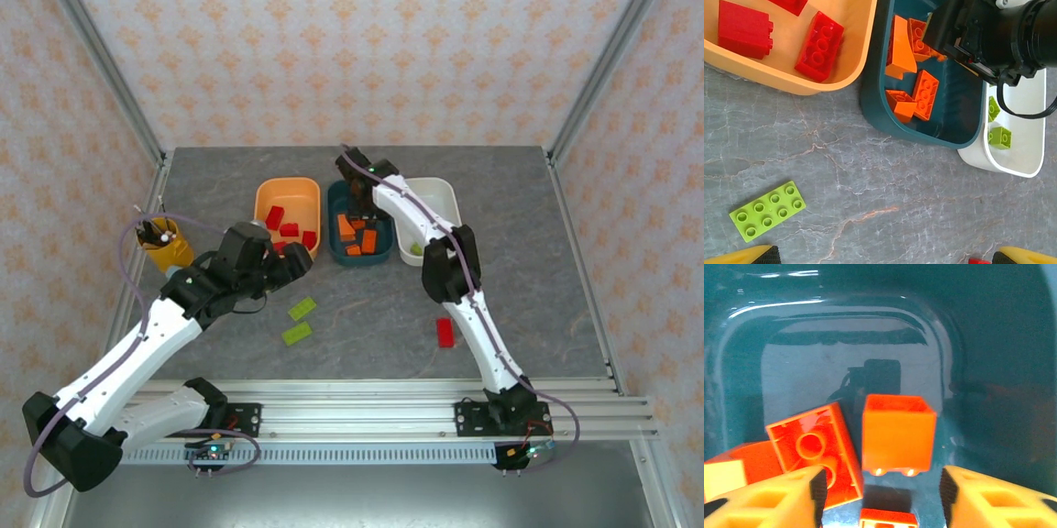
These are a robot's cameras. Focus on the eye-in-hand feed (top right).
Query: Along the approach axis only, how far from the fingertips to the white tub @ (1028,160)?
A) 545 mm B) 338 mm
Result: B
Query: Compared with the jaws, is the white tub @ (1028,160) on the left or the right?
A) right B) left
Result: A
